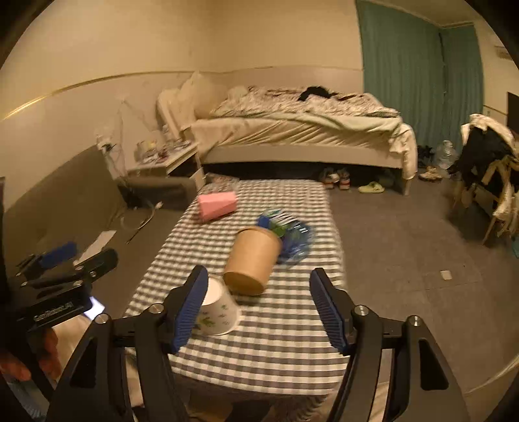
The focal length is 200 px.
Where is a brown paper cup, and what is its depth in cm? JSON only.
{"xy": [256, 248], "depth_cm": 31.1}
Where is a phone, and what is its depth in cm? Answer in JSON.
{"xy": [98, 306], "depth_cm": 48.3}
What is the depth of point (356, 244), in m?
1.07
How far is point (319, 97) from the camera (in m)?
1.65
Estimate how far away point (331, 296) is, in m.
0.09
